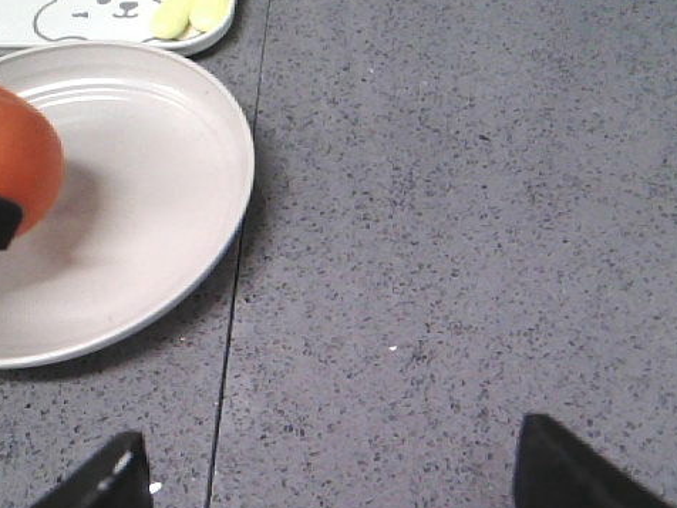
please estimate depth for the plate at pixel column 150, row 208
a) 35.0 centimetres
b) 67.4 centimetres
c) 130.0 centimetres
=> a
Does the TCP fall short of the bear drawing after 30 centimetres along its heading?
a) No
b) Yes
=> b
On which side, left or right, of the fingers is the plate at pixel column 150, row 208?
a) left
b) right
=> a
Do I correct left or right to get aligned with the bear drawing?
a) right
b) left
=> b
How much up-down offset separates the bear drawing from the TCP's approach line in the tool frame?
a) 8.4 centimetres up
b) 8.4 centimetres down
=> a
